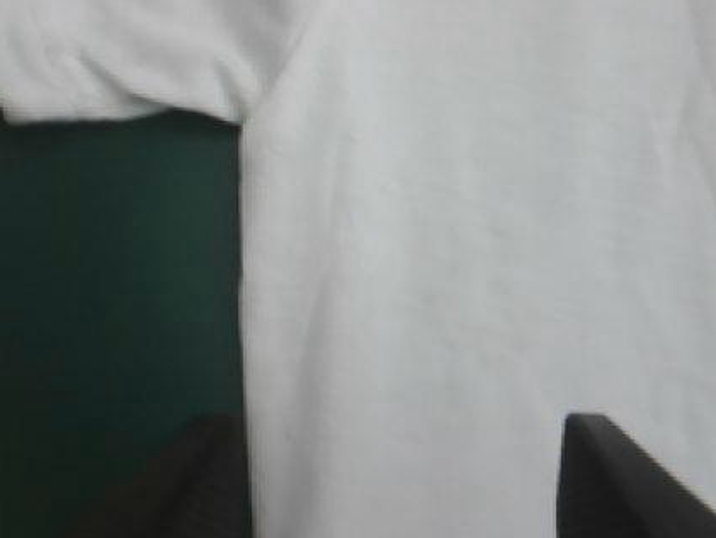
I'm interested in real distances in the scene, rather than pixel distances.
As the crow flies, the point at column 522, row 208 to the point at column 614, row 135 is 35 millimetres.
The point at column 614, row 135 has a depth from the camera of 228 millimetres.
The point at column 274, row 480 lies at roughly 198 millimetres from the camera.
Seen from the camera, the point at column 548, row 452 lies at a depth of 209 millimetres.
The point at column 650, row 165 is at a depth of 228 millimetres.
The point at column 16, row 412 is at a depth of 197 millimetres.
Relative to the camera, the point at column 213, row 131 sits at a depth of 216 millimetres.
